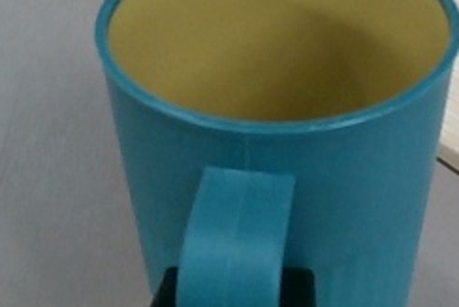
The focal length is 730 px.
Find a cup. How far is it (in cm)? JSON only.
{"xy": [279, 64], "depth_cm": 20.1}
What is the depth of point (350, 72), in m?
0.194
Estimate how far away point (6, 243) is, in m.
0.297
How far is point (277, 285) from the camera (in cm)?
12.4
